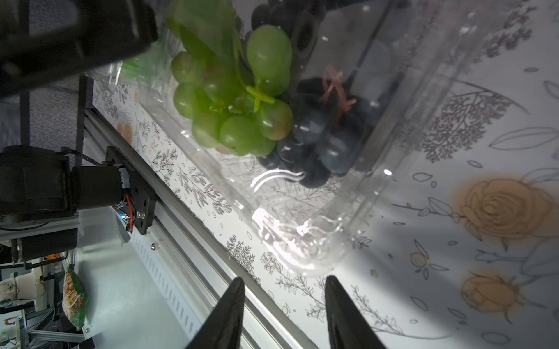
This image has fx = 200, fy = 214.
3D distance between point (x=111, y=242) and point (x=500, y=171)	56.9 cm.
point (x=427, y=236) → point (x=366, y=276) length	4.4 cm.
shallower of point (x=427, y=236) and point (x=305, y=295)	Point (x=427, y=236).
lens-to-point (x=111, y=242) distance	40.5 cm.
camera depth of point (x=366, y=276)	12.7 cm.
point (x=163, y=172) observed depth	27.4 cm.
